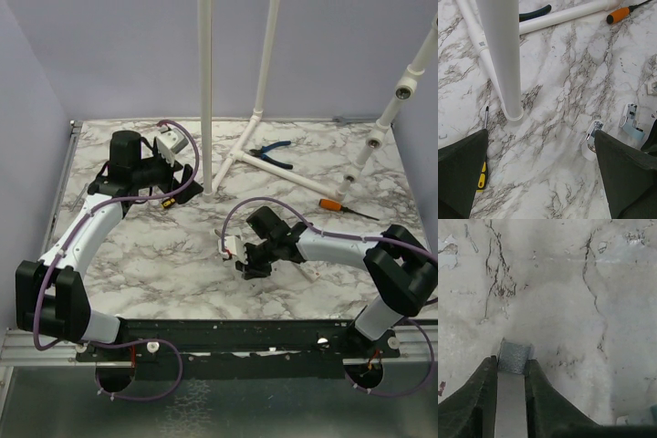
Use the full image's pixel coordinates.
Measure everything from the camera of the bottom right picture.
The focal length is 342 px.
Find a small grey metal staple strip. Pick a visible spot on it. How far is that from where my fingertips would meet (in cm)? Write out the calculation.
Where the fingertips would meet: at (514, 367), depth: about 14.9 cm
Small grey metal staple strip: at (514, 353), depth: about 15.1 cm
Forward = object depth - fingertip depth = 15.1 - 14.9 = 0.2 cm
Right of the fingertips: about 0.0 cm
Down from the fingertips: about -0.6 cm
Straight-line distance = sqrt(forward^2 + right^2 + down^2) = sqrt(0.2^2 + 0.0^2 + (-0.6)^2) = 0.6 cm
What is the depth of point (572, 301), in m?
0.146
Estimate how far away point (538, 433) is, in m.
0.074
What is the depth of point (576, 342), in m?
0.150
